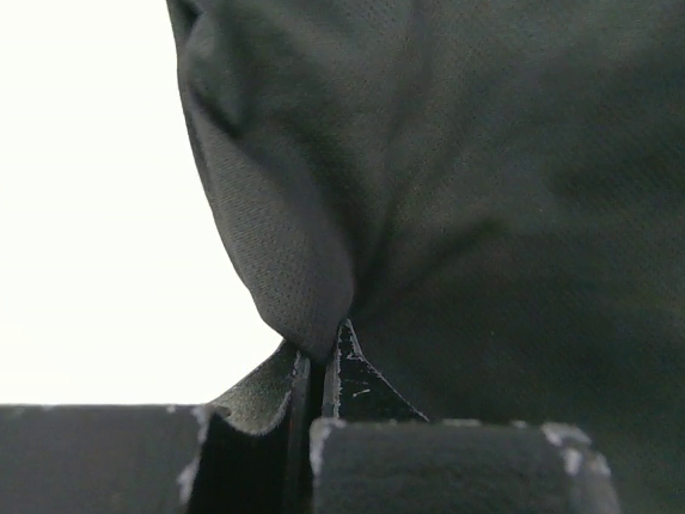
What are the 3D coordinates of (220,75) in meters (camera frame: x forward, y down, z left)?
(0.136, -0.052, 0.035)

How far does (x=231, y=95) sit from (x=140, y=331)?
0.324ft

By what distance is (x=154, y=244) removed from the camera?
0.559 ft

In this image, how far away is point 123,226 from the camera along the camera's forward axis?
0.558ft

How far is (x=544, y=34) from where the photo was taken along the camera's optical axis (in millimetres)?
134

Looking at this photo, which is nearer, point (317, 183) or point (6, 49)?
point (317, 183)

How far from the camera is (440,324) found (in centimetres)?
15.3

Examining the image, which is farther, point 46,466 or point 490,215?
point 490,215

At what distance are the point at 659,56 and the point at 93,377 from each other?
0.226m

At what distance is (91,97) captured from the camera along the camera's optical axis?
0.160 meters

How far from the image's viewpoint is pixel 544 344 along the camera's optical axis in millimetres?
149

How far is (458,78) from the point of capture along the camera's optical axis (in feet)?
0.449

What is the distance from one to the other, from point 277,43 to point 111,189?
0.080m

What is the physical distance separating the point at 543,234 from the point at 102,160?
0.493 feet

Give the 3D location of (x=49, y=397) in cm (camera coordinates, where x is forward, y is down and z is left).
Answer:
(19.4, 5.9, 12.3)

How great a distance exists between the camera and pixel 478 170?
14.2 centimetres

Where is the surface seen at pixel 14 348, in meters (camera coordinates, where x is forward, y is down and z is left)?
(0.190, 0.038, 0.135)

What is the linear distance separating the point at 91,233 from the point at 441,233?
0.415 feet

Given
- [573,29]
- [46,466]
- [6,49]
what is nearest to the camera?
[46,466]

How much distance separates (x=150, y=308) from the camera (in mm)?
177

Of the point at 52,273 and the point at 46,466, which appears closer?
the point at 46,466

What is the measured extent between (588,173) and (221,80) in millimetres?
112

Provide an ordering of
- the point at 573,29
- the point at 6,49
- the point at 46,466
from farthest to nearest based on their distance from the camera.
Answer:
the point at 6,49 > the point at 573,29 > the point at 46,466
